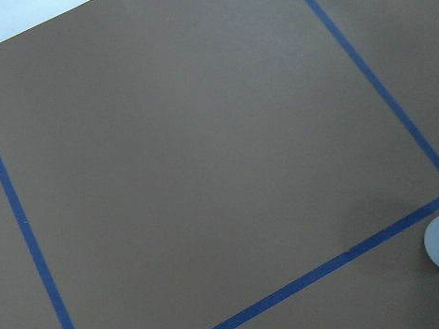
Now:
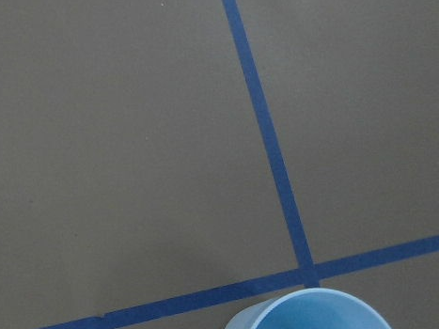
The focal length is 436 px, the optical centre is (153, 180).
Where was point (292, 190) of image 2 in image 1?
[429, 143]
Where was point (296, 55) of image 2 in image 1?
[396, 61]
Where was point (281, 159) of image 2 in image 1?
[414, 127]
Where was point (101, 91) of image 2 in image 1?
[288, 121]
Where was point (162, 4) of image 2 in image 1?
[300, 56]
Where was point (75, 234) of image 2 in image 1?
[311, 209]
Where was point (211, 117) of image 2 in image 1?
[361, 115]
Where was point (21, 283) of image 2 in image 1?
[292, 246]
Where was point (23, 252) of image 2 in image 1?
[285, 228]
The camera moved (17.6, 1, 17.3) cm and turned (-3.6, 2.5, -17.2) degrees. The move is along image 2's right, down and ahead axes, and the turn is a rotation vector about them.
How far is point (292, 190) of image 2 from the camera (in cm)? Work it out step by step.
Same point in image 1: (429, 143)
Lens distortion: small
Corrected for the turn = (429, 143) rotated by (3.6, -2.5, 17.2) degrees = (406, 196)
Parallax in x = 406 - 292 = 114 px
Pixels from centre = 406 - 153 = 253 px
Depth = (focal length × move right - pixels from centre × move ahead) / parallax = (436 × 17.6 - 253 × 17.3) / 114 = (7673.6 - 4376.9) / 114 = 3296.7 / 114 = 28.9 cm
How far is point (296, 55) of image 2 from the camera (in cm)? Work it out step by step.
Same point in image 1: (396, 61)
Lens distortion: small
Corrected for the turn = (396, 61) rotated by (3.6, -2.5, 17.2) degrees = (403, 109)
Parallax in x = 403 - 296 = 107 px
Pixels from centre = 403 - 153 = 250 px
Depth = (focal length × move right - pixels from centre × move ahead) / parallax = (436 × 17.6 - 250 × 17.3) / 107 = (7673.6 - 4325) / 107 = 3348.6 / 107 = 31.3 cm
